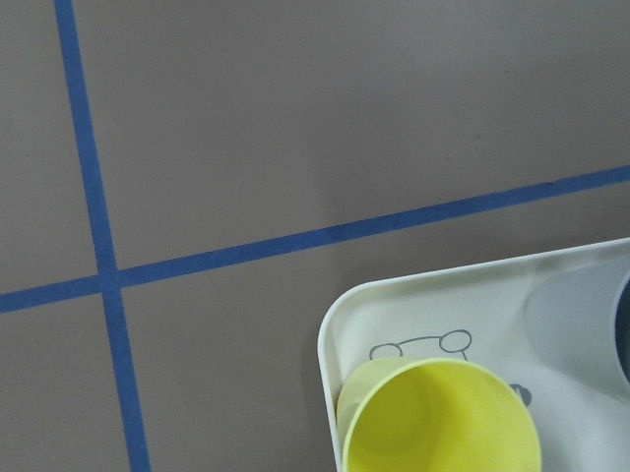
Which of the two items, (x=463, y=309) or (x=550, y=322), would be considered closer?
(x=550, y=322)

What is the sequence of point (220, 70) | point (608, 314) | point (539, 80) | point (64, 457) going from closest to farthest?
point (608, 314), point (64, 457), point (220, 70), point (539, 80)

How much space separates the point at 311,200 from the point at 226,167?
52 mm

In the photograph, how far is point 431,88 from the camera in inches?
11.14

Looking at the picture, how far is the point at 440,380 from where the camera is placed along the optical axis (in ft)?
0.779

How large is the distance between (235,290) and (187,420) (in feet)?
0.238

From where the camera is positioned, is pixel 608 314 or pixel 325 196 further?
pixel 325 196

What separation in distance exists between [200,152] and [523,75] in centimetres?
20.8

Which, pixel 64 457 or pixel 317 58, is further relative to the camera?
pixel 317 58

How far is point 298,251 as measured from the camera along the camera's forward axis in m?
0.261

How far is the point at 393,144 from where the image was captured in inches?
10.84

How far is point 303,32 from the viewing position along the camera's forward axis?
27.9 centimetres

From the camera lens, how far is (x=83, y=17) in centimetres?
26.5

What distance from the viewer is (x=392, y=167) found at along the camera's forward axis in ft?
0.897

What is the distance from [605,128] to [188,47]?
10.45 inches

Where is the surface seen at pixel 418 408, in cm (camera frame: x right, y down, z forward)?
(5.7, 9.3, 25.1)

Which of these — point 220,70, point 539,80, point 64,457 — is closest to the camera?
point 64,457

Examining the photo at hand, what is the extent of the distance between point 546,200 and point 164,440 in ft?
0.853

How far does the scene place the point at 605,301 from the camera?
0.627 feet

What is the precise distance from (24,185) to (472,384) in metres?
0.255

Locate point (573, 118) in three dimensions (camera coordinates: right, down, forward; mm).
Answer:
(164, -77, 291)

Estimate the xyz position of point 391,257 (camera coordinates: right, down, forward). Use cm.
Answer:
(4.4, 1.1, 26.6)

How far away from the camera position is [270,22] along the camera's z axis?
0.910 feet
